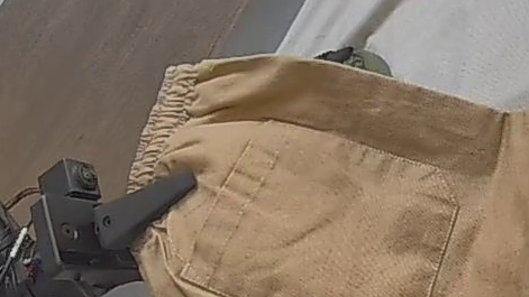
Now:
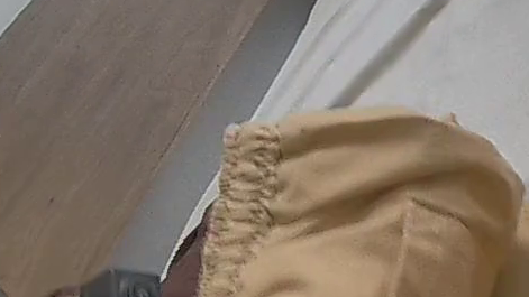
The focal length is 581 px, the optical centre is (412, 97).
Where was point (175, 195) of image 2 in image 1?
hidden
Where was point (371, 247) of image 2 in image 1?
moved
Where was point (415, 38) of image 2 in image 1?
out of view
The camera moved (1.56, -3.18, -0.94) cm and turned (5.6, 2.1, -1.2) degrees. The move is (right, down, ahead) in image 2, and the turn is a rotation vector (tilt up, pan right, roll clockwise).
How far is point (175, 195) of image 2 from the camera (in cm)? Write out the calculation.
Same point in image 1: hidden, so can't triangulate
Depth ≈ 103.3 cm
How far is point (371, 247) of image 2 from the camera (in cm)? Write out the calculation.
Same point in image 1: it moved, so can't triangulate
Depth ≈ 20.0 cm
